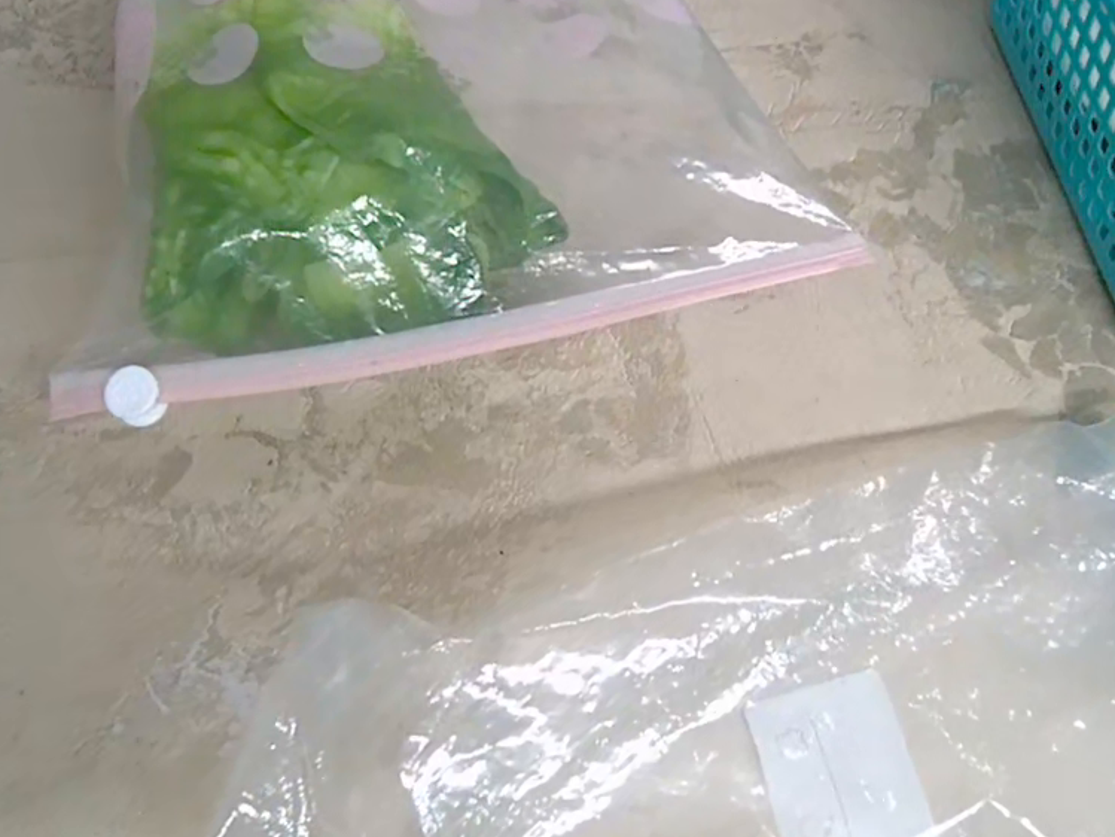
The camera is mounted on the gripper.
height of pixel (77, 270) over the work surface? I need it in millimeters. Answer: It's 0 mm up.
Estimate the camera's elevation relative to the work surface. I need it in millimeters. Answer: It's 327 mm up.
